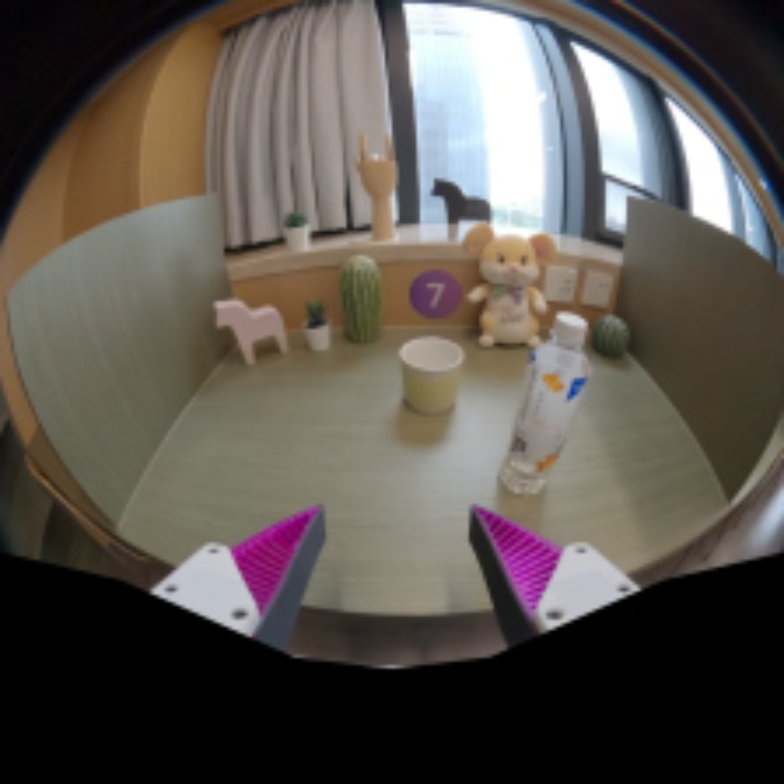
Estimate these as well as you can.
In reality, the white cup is 0.078 m wide.
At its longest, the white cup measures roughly 0.117 m.
